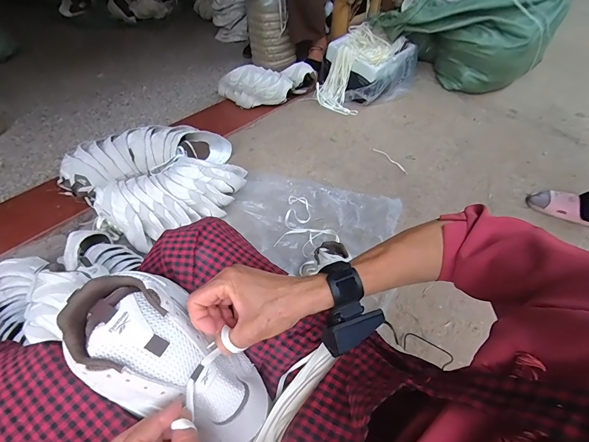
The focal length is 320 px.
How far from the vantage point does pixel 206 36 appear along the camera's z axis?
6.038 ft

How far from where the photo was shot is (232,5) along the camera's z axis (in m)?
1.589

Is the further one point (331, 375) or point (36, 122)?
point (36, 122)

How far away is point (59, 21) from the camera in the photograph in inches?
74.19

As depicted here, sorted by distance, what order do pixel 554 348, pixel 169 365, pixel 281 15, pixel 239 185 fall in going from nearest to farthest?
pixel 554 348 → pixel 169 365 → pixel 239 185 → pixel 281 15

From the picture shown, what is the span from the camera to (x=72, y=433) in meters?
0.288

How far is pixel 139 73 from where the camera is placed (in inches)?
58.47

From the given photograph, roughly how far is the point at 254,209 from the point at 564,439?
84.8 cm

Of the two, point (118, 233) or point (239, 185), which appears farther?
point (239, 185)

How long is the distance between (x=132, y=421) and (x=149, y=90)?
139.0 cm

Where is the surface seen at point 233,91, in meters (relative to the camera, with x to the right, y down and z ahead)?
(-0.237, -0.506, 1.247)

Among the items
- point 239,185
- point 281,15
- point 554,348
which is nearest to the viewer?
point 554,348

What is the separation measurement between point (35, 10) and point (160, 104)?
129.3 cm

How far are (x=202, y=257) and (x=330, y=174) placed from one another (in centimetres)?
77.5

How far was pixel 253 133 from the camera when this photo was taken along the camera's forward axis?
1.185 m

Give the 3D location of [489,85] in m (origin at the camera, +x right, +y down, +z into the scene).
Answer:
(0.888, -0.619, 1.453)

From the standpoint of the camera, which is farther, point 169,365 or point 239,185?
point 239,185

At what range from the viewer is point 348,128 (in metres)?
1.263

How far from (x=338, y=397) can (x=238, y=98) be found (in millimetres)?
1180

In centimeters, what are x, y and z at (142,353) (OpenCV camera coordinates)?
(-14.5, 12.7, 30.5)

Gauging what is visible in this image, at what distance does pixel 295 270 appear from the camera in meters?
0.861

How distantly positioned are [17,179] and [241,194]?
2.295 feet

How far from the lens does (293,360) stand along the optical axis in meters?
0.377
